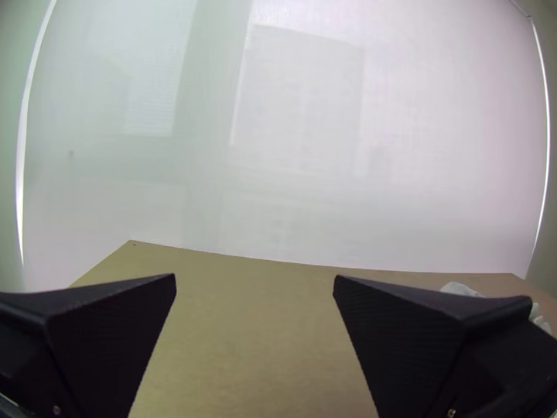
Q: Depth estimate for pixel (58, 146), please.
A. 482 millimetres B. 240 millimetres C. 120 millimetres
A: A
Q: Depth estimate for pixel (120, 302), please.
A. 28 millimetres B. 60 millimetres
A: B
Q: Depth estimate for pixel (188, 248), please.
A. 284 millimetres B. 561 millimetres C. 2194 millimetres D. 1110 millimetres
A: B
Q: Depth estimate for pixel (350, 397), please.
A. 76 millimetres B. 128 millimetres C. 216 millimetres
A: C
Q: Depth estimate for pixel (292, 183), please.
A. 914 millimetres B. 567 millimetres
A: B
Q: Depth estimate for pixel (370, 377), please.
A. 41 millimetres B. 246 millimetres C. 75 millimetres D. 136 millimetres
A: C
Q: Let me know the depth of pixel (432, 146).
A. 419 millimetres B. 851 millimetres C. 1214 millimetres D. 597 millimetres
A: D
